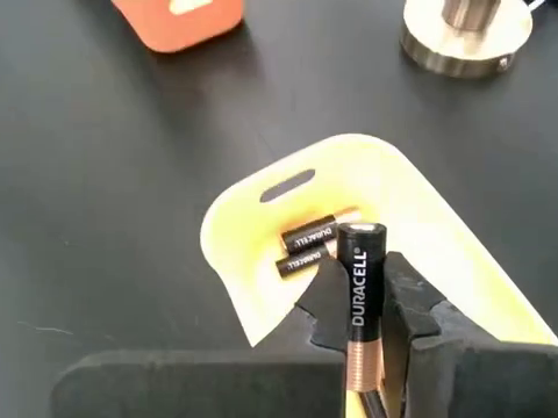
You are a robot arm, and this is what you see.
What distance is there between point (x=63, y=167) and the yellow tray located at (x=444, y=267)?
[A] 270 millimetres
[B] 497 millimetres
A
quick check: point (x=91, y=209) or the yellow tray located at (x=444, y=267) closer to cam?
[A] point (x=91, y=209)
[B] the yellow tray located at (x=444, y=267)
B
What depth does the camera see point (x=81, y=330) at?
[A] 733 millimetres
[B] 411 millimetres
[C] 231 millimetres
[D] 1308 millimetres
C
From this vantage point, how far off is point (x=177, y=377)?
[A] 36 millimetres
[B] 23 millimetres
A
